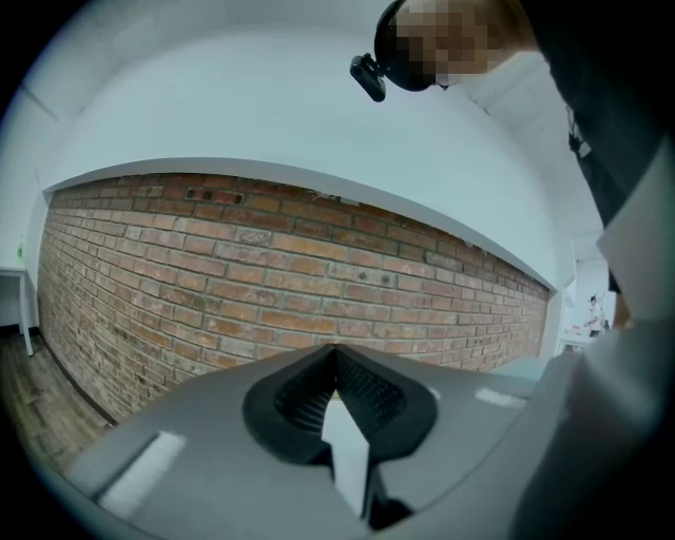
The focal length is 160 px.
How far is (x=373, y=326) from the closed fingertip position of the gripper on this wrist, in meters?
0.423

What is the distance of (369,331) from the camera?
0.492 m

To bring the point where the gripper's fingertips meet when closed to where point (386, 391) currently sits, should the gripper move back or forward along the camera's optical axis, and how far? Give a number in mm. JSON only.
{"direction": "back", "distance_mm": 51}

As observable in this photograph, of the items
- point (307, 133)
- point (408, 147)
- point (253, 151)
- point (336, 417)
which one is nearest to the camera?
point (253, 151)

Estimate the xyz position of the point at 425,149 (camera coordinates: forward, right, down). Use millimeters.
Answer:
(430, 302, -415)

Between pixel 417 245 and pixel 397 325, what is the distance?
0.982 feet

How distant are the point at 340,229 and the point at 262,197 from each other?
10.46 inches

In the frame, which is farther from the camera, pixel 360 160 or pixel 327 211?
pixel 327 211

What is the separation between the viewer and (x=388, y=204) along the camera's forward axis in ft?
1.447

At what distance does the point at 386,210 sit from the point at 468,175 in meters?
0.396

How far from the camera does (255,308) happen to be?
1.391 ft

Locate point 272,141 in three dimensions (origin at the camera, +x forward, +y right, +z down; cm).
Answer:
(32.3, -16.4, -32.4)

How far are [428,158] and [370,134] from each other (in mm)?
213

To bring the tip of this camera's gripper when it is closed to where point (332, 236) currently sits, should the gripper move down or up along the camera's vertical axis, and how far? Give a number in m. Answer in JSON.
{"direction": "up", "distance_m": 0.155}

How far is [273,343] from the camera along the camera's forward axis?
42.7 centimetres

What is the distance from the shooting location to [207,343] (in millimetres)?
381

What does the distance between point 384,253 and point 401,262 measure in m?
0.071

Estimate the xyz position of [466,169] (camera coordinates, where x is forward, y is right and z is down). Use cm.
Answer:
(47.9, 52.5, -40.9)

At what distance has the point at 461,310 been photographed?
59.2 cm

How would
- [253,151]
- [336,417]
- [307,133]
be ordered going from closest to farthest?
[253,151] < [307,133] < [336,417]

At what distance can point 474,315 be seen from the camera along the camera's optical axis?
615 mm

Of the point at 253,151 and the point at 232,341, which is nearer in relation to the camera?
the point at 253,151

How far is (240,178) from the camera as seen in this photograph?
432 mm

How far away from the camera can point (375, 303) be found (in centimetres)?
50.3

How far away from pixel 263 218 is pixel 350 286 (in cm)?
33.8

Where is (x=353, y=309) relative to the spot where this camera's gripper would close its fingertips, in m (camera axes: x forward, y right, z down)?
(0.376, 0.042, 0.071)

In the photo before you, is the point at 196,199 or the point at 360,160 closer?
the point at 360,160
